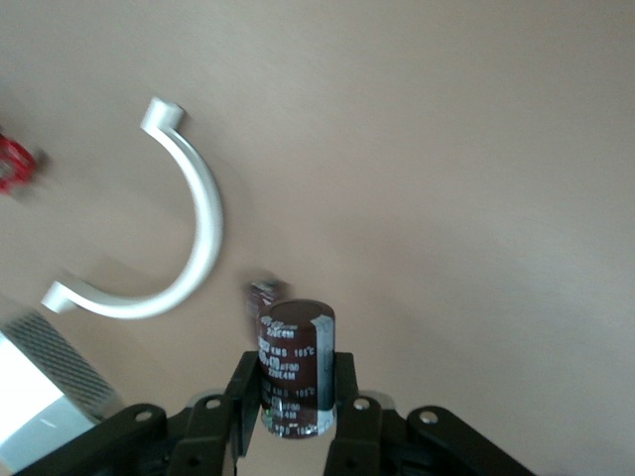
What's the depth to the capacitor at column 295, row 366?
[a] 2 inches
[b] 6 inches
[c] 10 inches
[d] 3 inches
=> b
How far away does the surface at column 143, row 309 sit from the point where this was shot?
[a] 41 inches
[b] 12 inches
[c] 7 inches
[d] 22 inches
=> b
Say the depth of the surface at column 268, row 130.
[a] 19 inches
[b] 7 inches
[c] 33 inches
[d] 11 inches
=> d
